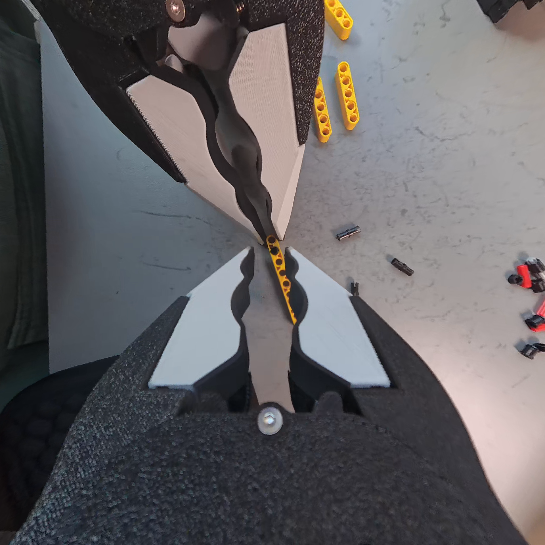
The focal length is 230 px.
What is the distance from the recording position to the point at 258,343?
0.170 m

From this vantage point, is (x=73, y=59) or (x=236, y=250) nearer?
(x=73, y=59)

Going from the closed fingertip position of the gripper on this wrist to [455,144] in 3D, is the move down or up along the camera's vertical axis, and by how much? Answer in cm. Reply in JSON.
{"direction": "up", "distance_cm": 7.4}

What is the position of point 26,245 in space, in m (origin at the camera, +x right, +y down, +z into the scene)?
(-0.171, -0.019, 0.159)

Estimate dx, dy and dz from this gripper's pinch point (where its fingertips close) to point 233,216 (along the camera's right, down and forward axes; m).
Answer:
(-0.023, -0.018, -0.020)

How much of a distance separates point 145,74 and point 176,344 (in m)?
0.100

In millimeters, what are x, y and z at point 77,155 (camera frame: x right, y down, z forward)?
(-139, -83, 163)

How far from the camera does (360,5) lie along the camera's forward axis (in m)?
0.154

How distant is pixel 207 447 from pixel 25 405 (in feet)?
0.652

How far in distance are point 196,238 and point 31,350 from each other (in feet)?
0.503

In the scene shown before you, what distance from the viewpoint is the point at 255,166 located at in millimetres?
162

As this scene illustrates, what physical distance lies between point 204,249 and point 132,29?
111 mm

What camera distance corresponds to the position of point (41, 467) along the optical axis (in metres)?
0.156

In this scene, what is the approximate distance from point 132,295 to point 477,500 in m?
0.192

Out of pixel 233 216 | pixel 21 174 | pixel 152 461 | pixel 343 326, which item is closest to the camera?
pixel 152 461

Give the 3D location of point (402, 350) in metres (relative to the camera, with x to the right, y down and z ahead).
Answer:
(0.041, 0.025, 0.072)

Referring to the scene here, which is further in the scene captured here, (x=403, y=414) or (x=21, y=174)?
(x=21, y=174)

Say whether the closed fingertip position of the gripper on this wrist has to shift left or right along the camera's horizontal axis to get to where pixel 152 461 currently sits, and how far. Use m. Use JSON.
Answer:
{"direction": "left", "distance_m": 0.024}

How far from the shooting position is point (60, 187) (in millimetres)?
164

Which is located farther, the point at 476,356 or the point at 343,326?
the point at 476,356

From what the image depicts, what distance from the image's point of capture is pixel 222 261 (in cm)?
16.7

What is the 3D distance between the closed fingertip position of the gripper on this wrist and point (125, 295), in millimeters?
114

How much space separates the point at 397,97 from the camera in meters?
0.157

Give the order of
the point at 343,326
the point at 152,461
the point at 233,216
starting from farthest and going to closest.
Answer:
the point at 233,216, the point at 343,326, the point at 152,461

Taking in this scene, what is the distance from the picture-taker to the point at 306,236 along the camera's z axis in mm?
165

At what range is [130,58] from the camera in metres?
0.082

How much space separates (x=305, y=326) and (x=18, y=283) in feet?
0.660
